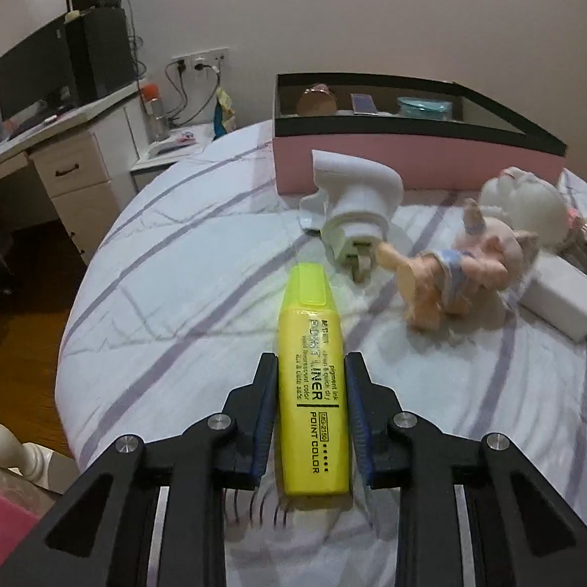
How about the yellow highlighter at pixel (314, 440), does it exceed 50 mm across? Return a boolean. false
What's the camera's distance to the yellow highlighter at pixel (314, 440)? 3.7 in
